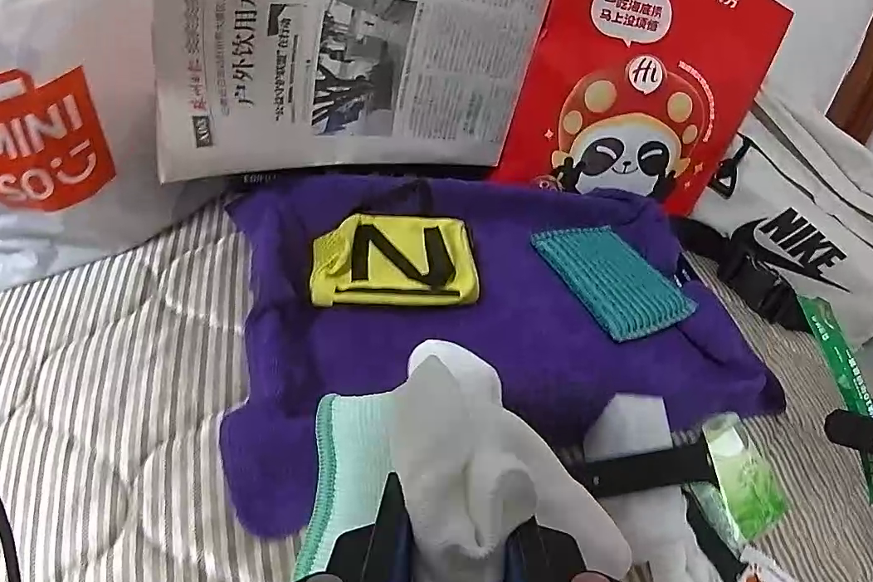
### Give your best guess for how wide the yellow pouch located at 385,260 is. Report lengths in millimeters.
Around 100 millimeters across.

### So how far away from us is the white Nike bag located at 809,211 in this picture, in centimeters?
Depth: 40.4 centimeters.

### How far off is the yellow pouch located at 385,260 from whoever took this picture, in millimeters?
The depth is 322 millimeters.

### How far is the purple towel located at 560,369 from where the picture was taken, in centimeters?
32.3 centimeters or so.

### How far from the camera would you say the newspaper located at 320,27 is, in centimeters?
Around 27.1 centimeters.

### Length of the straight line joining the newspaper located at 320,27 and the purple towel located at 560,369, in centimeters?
It comes to 27.4 centimeters.

